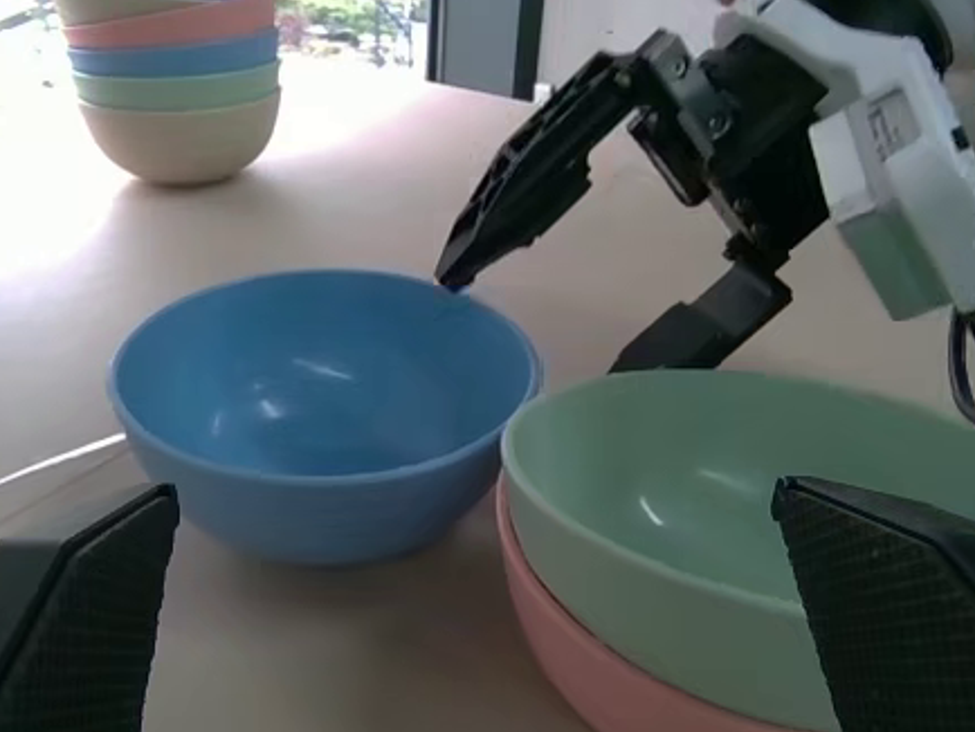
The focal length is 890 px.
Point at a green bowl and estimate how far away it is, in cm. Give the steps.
Location: (221, 90)
Edges: (80, 94), (277, 83)
Apparent size = sqrt((277 - 80)^2 + (94 - 83)^2) = 197 px
Physical size: about 12.0 cm
Depth = focal length * physical size / apparent size = 890 * 12.0 / 197 = 54.2 cm
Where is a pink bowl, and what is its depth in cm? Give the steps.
Location: (230, 19)
Edges: (75, 46), (274, 9)
Apparent size = sqrt((274 - 75)^2 + (46 - 9)^2) = 202 px
Physical size: about 11.9 cm
Depth = focal length * physical size / apparent size = 890 * 11.9 / 202 = 52.4 cm
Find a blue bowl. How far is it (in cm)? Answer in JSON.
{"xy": [324, 412], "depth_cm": 33.4}
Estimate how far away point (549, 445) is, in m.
0.248
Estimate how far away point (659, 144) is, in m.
0.275
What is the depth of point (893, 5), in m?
0.246
